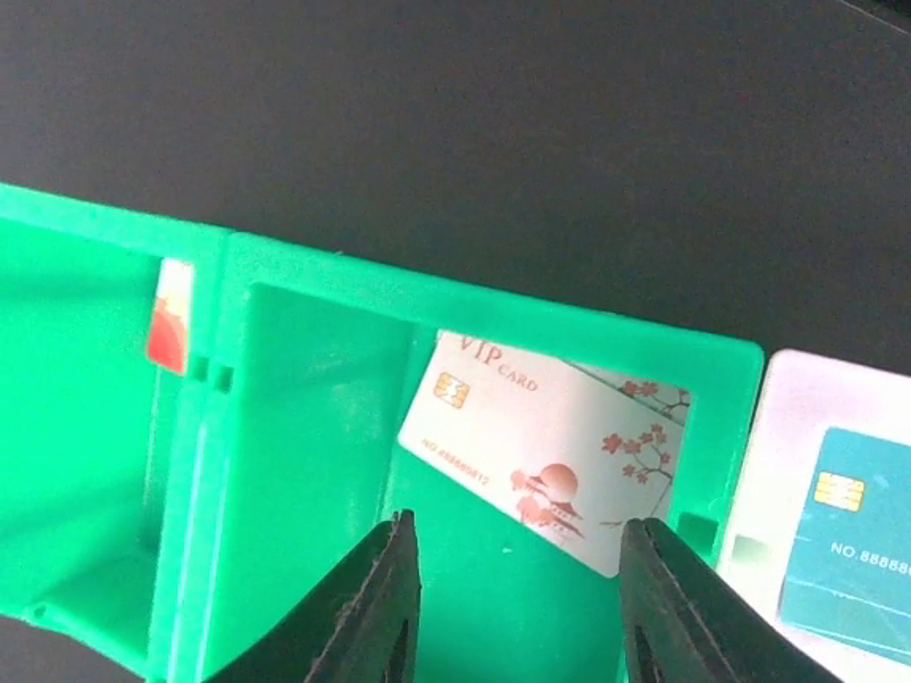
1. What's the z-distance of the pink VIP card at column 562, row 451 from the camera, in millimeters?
198 mm
